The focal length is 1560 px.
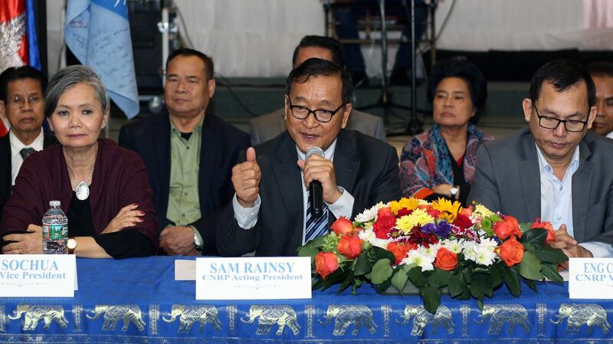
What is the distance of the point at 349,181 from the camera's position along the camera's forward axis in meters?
5.28

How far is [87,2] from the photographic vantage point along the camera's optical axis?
795 centimetres

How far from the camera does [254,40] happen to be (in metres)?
15.5

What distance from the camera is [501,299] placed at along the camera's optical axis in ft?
12.5

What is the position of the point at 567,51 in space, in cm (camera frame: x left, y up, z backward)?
(-250, 115, -1498)

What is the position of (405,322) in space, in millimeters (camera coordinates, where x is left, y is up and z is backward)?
(-234, -356, -3680)

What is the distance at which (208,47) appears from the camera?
1527 centimetres

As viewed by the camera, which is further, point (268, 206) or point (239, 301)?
point (268, 206)

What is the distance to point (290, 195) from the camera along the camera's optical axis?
17.1 feet

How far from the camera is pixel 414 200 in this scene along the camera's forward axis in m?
4.15

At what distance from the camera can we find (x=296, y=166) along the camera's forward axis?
17.4 feet

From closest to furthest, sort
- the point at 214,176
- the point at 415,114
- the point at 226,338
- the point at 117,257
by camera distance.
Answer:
the point at 226,338 < the point at 117,257 < the point at 214,176 < the point at 415,114

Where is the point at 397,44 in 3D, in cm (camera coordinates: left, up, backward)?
(-89, 125, -1533)

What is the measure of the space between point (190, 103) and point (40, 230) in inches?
106

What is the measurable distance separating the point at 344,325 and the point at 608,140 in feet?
7.06

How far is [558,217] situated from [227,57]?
10229mm

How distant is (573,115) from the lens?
506 centimetres

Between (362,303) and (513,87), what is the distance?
1085 cm

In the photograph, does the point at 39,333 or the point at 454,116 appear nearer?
the point at 39,333

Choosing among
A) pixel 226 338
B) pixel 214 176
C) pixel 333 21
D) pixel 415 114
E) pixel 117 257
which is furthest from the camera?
pixel 333 21

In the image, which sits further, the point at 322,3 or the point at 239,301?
the point at 322,3

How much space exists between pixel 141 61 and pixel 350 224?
9.73 metres

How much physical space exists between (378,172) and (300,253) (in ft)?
4.31
